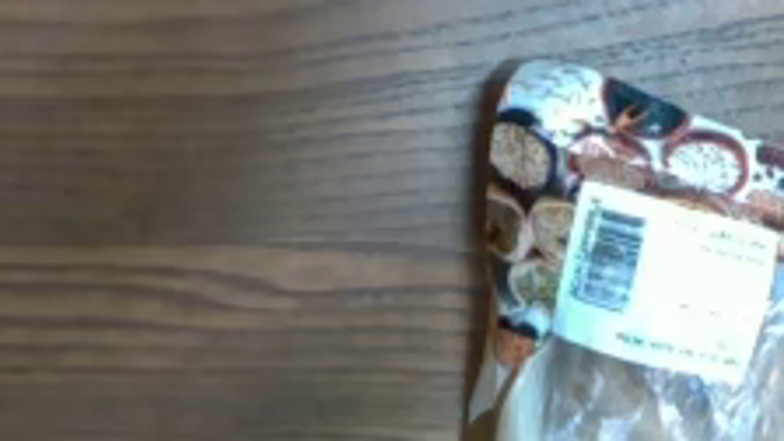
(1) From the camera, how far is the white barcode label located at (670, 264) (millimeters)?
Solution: It's 271 mm away.
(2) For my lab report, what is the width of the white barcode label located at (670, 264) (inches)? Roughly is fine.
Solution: Close to 2 in.
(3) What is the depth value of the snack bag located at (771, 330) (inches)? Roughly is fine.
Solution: Roughly 11 in from the viewpoint.
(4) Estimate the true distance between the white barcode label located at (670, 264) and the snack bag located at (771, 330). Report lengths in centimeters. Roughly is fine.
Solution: About 3 cm.
